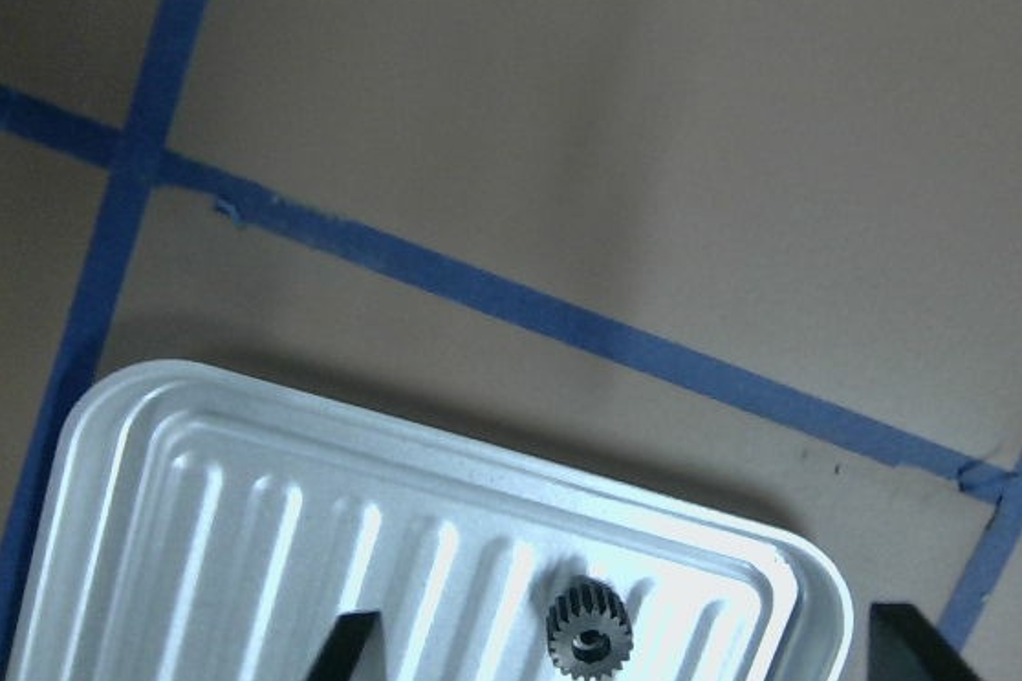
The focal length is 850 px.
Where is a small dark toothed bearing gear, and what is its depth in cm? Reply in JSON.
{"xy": [588, 632], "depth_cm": 21.8}
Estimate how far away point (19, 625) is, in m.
0.216
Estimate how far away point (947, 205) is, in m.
0.213
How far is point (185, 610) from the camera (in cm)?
21.9
